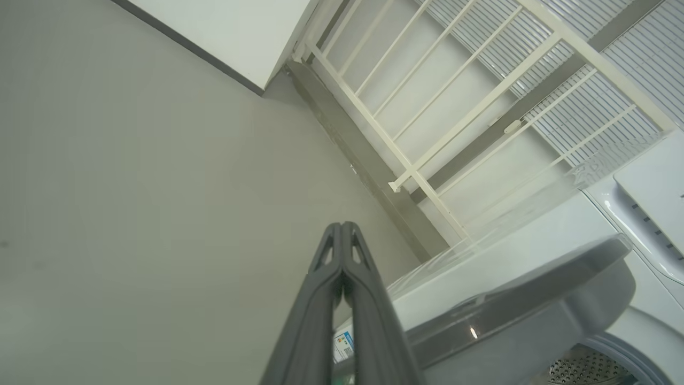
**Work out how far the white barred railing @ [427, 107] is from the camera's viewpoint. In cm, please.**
116.5 cm

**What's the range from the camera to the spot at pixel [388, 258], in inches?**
42.7 in

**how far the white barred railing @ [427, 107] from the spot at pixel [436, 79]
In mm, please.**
122 mm

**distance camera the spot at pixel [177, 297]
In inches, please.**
23.0 in

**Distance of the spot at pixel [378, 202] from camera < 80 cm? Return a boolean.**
false

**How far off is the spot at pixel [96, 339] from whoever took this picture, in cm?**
45.6 cm

